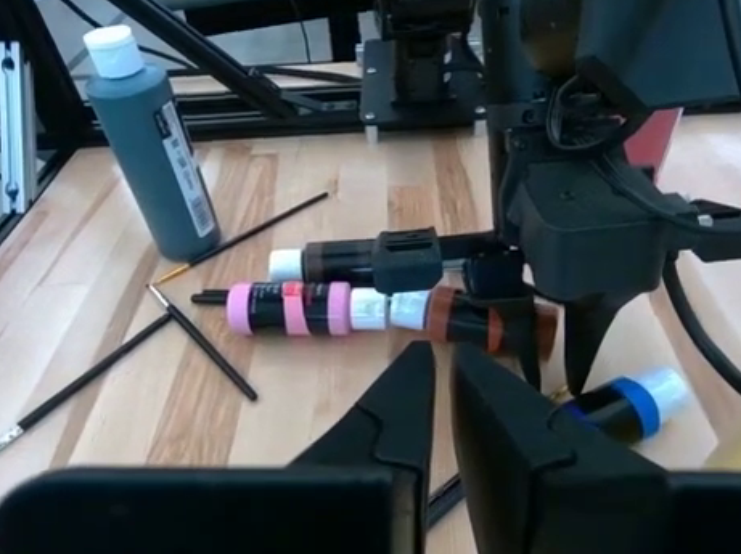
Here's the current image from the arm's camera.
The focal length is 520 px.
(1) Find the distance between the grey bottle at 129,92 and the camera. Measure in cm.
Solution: It's about 31.1 cm away.
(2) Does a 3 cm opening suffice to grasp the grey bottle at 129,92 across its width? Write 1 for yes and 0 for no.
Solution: 0
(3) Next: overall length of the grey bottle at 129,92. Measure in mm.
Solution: 159 mm, roughly.
